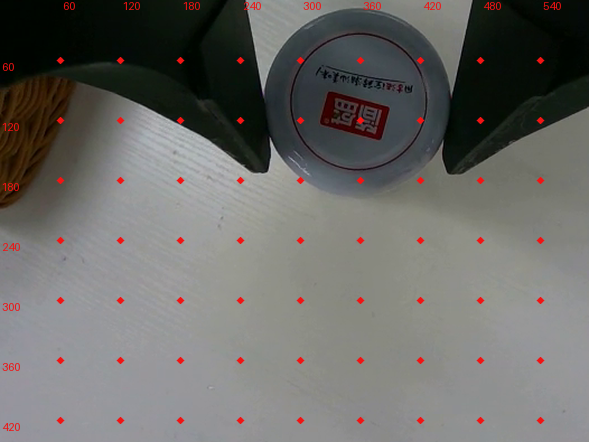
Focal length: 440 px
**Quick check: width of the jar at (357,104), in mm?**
60

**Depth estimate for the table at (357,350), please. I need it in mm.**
252

